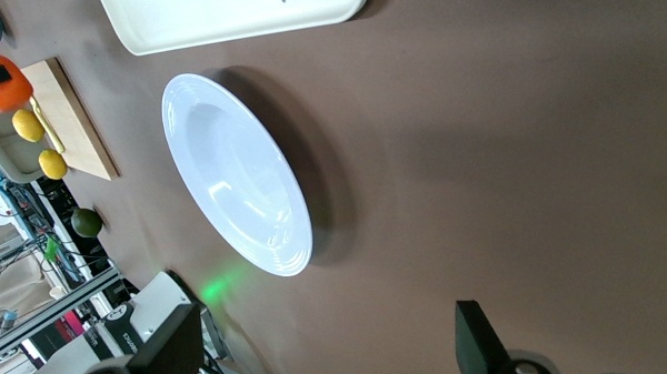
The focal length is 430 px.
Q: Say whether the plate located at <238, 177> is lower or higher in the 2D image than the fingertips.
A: higher
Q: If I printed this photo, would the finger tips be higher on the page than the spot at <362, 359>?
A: yes
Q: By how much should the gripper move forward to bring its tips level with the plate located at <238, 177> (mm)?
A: 294
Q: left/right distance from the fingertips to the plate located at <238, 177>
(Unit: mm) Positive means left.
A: 113
